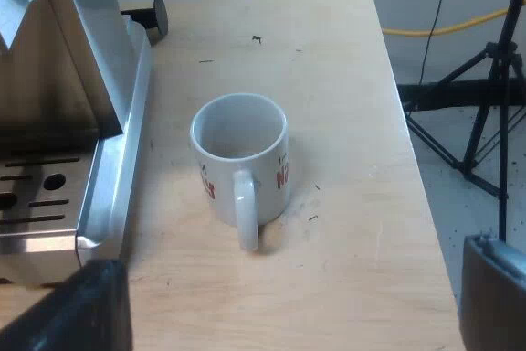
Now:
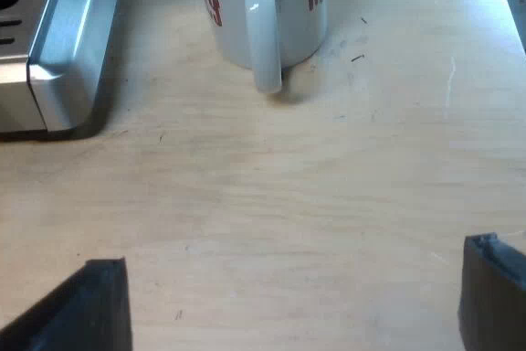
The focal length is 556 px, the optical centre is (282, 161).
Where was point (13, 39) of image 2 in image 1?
[63, 216]
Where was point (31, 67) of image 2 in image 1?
[78, 238]
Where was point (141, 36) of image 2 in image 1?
[151, 197]
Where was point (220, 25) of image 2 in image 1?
[213, 198]
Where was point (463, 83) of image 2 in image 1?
[388, 240]
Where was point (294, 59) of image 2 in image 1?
[267, 219]
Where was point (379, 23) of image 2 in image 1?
[329, 189]
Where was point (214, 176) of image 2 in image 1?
[208, 315]
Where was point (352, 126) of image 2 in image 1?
[309, 273]
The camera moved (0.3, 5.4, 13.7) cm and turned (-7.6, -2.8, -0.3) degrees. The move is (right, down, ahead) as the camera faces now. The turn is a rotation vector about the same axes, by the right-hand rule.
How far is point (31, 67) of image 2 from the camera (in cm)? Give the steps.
Same point in image 1: (78, 238)
Lens distortion: small
Without the rotation = (78, 238) rotated by (7.6, 2.8, 0.3) degrees = (110, 162)
Disparity in y = 162 - 67 = 95 px
Pixels from centre = 162 - 161 = 1 px
Depth = (focal length * move down - pixels from centre * move ahead) / disparity = (556 * 5.4 - 1 * 13.7) / 95 = (3002.4 - 13.7) / 95 = 2988.7 / 95 = 31.5 cm
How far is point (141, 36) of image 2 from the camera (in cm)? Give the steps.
Same point in image 1: (151, 197)
Lens distortion: small
Without the rotation = (151, 197) rotated by (7.6, 2.8, 0.3) degrees = (179, 123)
Disparity in y = 123 - 36 = 87 px
Pixels from centre = 123 - 161 = -38 px
Depth = (focal length * move down - pixels from centre * move ahead) / disparity = (556 * 5.4 - (-38) * 13.7) / 87 = (3002.4 - (-520.6)) / 87 = 3523 / 87 = 40.5 cm
